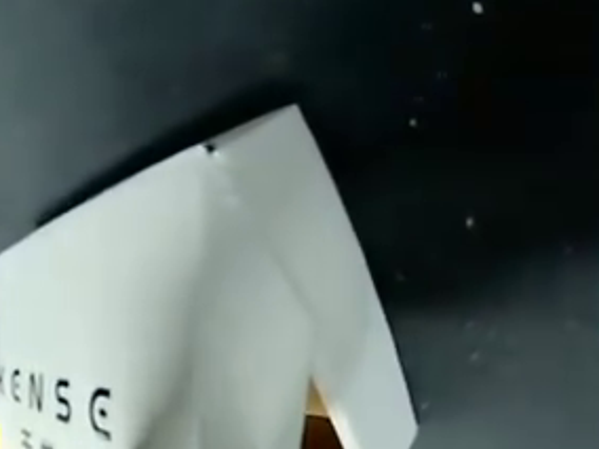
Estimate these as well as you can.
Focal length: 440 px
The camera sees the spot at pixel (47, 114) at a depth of 17 centimeters.
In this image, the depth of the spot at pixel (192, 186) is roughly 11 centimeters.
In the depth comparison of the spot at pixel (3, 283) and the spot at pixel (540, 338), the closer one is the spot at pixel (540, 338).
